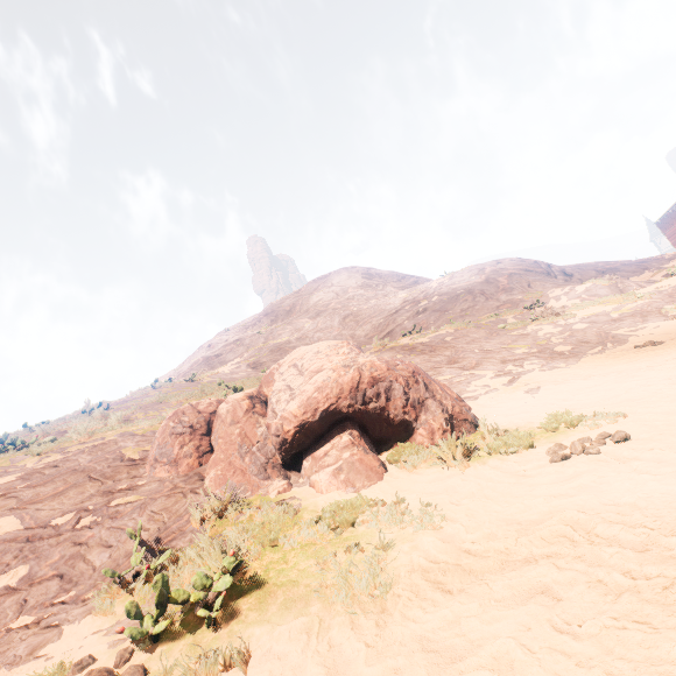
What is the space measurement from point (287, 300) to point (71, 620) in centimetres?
4289

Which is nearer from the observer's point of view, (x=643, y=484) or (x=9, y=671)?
(x=643, y=484)

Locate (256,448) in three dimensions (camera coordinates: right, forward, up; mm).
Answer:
(-1296, 6095, -1768)

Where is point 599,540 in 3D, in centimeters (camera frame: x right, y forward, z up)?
(177, 253, -136)

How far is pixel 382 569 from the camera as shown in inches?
125

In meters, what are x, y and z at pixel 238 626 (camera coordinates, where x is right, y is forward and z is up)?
(-0.79, 3.08, -2.31)

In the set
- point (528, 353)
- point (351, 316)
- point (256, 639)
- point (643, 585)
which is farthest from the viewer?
point (351, 316)

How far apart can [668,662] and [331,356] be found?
5.57 m

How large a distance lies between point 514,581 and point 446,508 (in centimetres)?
139

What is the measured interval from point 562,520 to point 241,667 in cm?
257

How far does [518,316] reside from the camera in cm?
1842

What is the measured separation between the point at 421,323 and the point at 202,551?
68.1 feet

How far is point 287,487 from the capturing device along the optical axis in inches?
216

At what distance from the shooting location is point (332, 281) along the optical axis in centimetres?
4551

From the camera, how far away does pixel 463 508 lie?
373cm

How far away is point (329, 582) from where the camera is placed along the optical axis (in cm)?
327

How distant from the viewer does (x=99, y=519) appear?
17.8 feet

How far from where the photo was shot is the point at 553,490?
348cm

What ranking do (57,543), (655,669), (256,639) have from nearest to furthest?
1. (655,669)
2. (256,639)
3. (57,543)

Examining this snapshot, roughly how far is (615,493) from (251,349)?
95.0 ft

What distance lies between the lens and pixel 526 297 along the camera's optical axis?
21.5m

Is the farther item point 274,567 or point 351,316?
point 351,316

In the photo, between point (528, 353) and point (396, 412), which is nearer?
point (396, 412)
